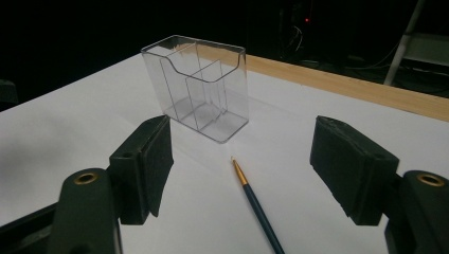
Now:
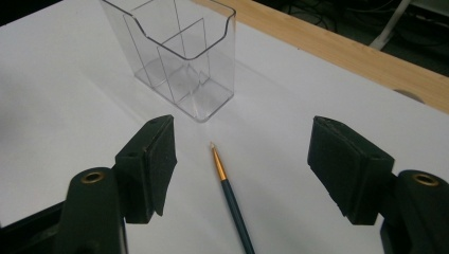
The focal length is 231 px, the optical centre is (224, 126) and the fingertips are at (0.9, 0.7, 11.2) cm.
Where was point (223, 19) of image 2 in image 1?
[236, 56]
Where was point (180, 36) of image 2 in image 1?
[202, 72]
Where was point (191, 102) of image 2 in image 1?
[212, 128]
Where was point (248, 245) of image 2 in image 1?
[275, 241]
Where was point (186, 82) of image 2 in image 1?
[208, 114]
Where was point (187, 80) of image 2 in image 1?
[209, 113]
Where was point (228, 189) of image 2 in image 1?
[250, 193]
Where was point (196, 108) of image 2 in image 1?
[216, 132]
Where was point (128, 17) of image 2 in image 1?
[164, 59]
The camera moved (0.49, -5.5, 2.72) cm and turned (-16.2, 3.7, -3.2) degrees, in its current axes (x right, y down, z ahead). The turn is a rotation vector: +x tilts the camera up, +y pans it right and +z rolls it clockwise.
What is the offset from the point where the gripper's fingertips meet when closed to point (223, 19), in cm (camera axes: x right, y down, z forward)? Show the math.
Same point in image 1: (236, 56)
Lens distortion: small
With the camera's turn undone = (236, 56) rotated by (16.2, -3.7, 3.2) degrees = (228, -24)
Shift in y = -24 - 19 = -43 px
Pixels from centre = -24 - 126 = -150 px
Depth = (focal length * move down - pixels from centre * move ahead) / shift = (231 * (-5.5) - (-150) * 2.72) / (-43) = (-1270.5 - (-408)) / (-43) = -862.5 / (-43) = 20.1 cm
Right of the camera ≈ 0.0 cm
Down from the camera ≈ -9.4 cm
Offset = (right, down, depth) - fingertips = (0.0, -9.4, 20.1) - (0.9, 0.7, 11.2) = (-0.9, -10.1, 8.9) cm
Between the fingers? no
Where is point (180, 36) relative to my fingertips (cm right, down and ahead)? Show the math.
Same point in image 1: (202, 72)
Lens distortion: small
With the camera's turn undone = (202, 72) rotated by (16.2, -3.7, 3.2) degrees = (189, -7)
Shift in y = -7 - 36 = -43 px
Pixels from centre = -7 - 126 = -133 px
Depth = (focal length * move down - pixels from centre * move ahead) / shift = (231 * (-5.5) - (-133) * 2.72) / (-43) = (-1270.5 - (-361.76)) / (-43) = -908.74 / (-43) = 21.1 cm
Right of the camera = (x - centre x) * depth / focal length = (180 - 224) * 21.1 / 231 = -4.0 cm
Down from the camera = (y - centre y) * depth / focal length = (36 - 126) * 21.1 / 231 = -8.2 cm
Offset = (right, down, depth) - fingertips = (-4.0, -8.2, 21.1) - (0.9, 0.7, 11.2) = (-4.9, -8.9, 9.9) cm
Between the fingers? no
